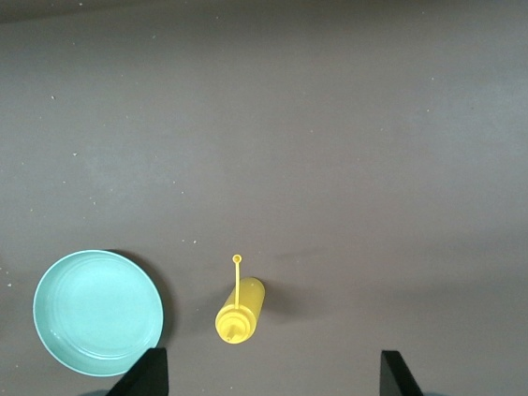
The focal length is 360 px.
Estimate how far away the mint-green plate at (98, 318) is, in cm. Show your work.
Real span ≈ 19.5 cm
Edges: (50, 353), (142, 270)
Span in the image = √((142 − 50)² + (353 − 270)²) = 124 px
Depth = focal length × real span ÷ span in the image = 360 × 19.5 ÷ 124 = 56.6 cm
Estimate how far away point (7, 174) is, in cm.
55.0
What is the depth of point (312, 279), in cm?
55.8
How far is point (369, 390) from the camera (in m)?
0.576
